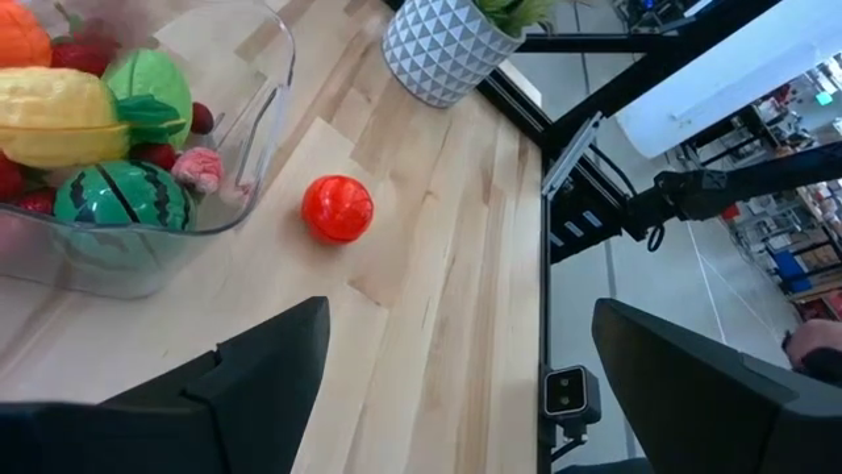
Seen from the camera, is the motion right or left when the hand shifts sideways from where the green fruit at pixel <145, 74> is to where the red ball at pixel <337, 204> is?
right
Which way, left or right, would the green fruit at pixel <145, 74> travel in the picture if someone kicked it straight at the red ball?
right
